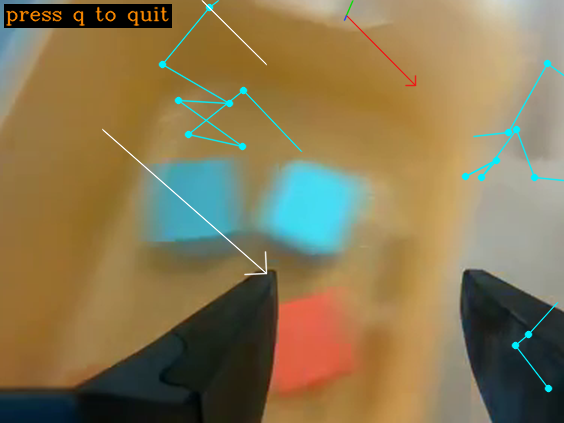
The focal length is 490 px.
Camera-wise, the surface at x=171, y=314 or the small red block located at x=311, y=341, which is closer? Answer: The small red block located at x=311, y=341.
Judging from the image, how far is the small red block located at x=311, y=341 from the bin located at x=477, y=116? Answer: 0.097 meters.
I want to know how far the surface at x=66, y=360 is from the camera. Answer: 0.190 meters.
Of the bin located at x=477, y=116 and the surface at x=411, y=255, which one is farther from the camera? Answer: The surface at x=411, y=255.
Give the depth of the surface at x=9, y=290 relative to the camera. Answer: 0.163 meters.
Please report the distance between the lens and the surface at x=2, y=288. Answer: 0.160 meters.
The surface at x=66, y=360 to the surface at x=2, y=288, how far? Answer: 0.044 meters.
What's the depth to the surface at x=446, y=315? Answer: 0.197 meters.
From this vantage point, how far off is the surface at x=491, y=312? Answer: 0.086 meters.
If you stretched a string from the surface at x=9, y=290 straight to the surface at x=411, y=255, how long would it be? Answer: 0.147 meters.
